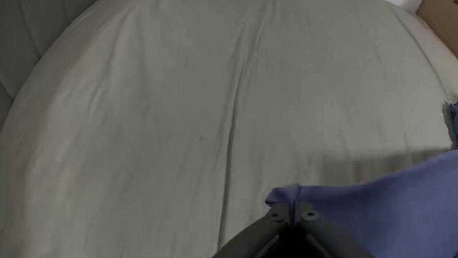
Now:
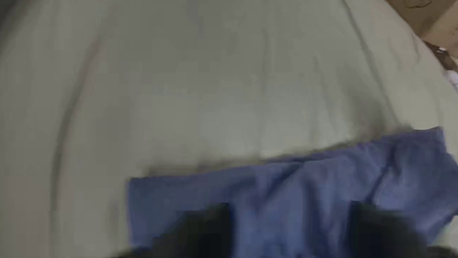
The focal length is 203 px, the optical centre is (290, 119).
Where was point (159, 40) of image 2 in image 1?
[312, 126]
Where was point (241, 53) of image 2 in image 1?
[389, 143]
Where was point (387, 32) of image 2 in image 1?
out of view
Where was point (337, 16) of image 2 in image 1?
[433, 86]
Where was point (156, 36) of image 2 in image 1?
[307, 121]
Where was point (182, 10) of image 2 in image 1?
[319, 85]
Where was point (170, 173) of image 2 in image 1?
out of view
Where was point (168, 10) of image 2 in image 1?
[304, 83]
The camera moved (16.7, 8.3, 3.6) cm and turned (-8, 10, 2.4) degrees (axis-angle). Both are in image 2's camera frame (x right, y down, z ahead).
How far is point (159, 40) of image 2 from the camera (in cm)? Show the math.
In image 1: (312, 126)
Lens distortion: too large to triangulate
Depth by eye ≈ 23.4 cm
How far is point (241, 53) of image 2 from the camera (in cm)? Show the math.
In image 1: (389, 143)
Lens distortion: too large to triangulate
Depth by eye ≈ 27.1 cm
